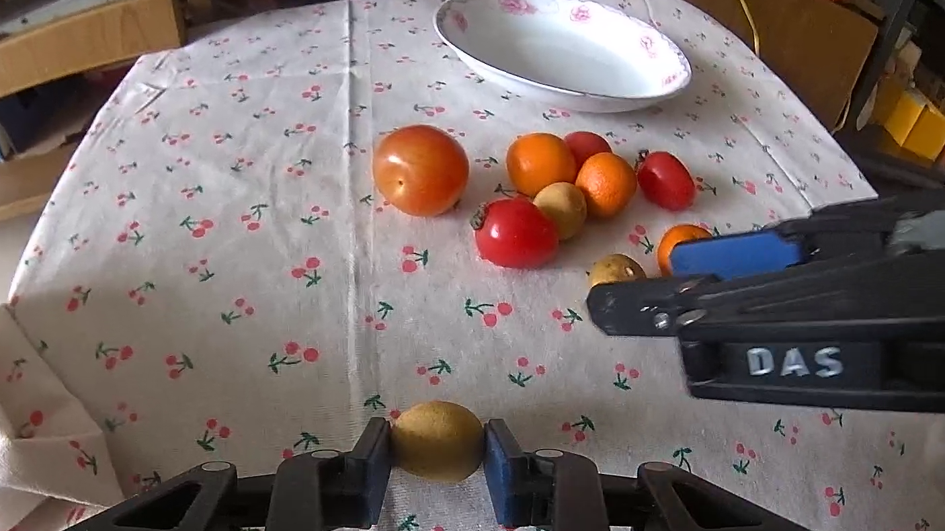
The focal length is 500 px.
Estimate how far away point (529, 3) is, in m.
0.35
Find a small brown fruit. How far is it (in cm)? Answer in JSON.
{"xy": [437, 441], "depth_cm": 13.9}
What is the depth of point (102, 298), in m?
0.19
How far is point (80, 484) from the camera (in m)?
0.11
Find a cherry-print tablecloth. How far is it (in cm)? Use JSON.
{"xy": [227, 212], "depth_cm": 22.9}
